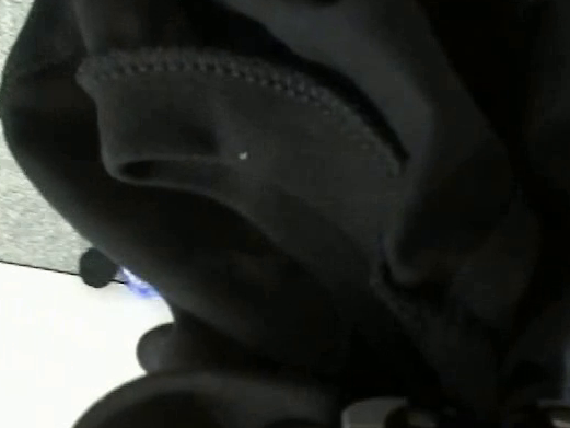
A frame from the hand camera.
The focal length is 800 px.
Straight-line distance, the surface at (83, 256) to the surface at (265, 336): 1.687 meters.
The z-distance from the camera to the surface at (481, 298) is 0.139 meters.
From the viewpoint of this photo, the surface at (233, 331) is 0.146 meters away.
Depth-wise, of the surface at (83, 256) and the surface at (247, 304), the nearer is the surface at (247, 304).
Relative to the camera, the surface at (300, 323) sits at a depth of 0.148 meters.
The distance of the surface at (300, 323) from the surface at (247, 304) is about 0.010 meters.
